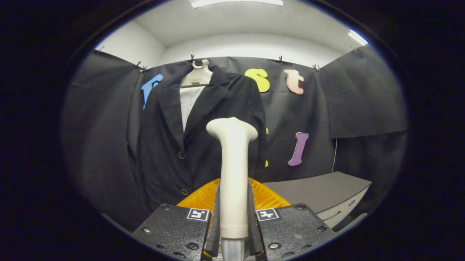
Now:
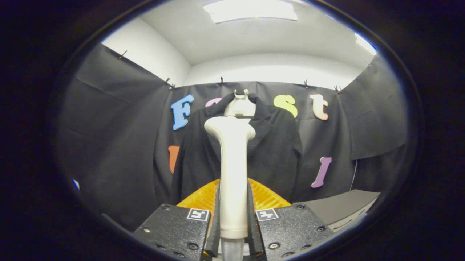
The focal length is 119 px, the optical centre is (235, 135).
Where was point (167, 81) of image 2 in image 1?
[138, 64]
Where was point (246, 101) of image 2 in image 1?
[205, 70]
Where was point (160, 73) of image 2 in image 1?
[132, 58]
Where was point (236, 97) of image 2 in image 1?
[194, 67]
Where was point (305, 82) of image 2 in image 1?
[280, 58]
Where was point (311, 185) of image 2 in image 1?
[288, 162]
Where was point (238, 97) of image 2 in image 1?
[196, 67]
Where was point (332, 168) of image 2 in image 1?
[310, 145]
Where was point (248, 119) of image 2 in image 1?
[203, 87]
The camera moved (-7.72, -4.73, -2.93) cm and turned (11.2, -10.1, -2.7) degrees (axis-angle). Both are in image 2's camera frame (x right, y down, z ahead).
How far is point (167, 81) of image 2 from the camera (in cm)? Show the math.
Same point in image 1: (138, 64)
Lens distortion: too large to triangulate
Estimated depth: about 103.5 cm
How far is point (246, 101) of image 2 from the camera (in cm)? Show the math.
Same point in image 1: (205, 70)
Lens distortion: too large to triangulate
Estimated depth: about 46.2 cm
